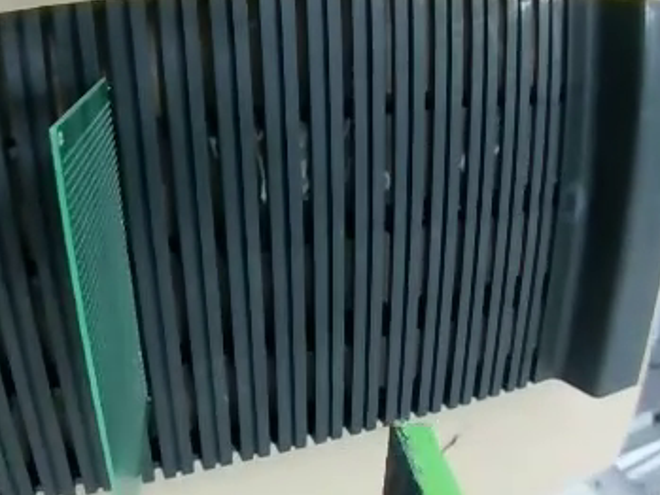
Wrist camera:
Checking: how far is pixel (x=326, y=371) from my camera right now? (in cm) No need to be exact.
26 cm from the camera.

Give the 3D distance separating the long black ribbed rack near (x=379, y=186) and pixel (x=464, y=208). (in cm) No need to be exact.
Estimated: 4 cm.

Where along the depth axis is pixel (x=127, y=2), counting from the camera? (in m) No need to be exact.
Roughly 0.19 m.

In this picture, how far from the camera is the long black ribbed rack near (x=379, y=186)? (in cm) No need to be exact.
I'd estimate 24 cm.

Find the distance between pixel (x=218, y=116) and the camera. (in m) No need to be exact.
0.21 m from the camera.

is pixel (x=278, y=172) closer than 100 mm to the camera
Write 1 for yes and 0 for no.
0

